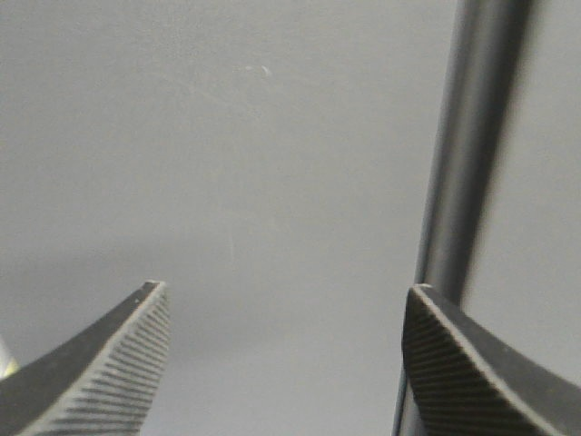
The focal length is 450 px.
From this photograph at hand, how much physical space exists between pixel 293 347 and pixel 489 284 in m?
0.217

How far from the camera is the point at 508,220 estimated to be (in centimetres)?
43.1

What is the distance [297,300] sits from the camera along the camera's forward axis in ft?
1.362

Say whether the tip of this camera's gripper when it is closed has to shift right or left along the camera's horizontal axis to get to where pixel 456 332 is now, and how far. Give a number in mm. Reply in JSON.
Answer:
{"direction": "right", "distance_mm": 34}

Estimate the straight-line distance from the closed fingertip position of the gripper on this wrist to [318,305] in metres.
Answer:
0.314

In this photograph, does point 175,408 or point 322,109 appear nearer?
point 322,109

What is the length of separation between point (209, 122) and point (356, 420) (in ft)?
1.381

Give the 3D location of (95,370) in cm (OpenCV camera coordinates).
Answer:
(-3.2, 2.8, 7.6)

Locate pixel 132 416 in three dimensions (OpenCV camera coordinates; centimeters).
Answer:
(-3.3, 4.5, 9.4)

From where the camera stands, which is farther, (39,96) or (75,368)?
(39,96)

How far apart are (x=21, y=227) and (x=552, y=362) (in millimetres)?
623

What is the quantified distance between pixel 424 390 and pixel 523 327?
1.639ft

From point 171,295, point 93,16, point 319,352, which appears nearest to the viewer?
point 93,16

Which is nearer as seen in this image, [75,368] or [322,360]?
[75,368]

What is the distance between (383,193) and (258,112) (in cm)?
13.2

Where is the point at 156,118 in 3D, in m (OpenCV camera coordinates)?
(-0.087, -0.056, 0.295)

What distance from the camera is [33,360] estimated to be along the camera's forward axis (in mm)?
377

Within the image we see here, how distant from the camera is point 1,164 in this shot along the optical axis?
283mm

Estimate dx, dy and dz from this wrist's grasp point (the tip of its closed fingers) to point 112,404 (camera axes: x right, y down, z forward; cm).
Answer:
(-3.3, 0.7, -3.7)

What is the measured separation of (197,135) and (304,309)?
0.664 ft

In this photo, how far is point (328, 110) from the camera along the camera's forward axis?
12.73 inches

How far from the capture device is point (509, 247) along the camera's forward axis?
0.451 m

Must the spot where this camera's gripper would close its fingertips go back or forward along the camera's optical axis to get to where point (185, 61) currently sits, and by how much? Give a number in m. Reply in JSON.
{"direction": "forward", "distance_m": 0.163}

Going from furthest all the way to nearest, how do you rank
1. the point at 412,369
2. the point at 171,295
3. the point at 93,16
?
1. the point at 171,295
2. the point at 93,16
3. the point at 412,369

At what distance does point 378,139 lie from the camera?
0.346 metres

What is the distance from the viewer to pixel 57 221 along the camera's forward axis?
31.4 cm

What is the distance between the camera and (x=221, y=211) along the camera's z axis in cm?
34.3
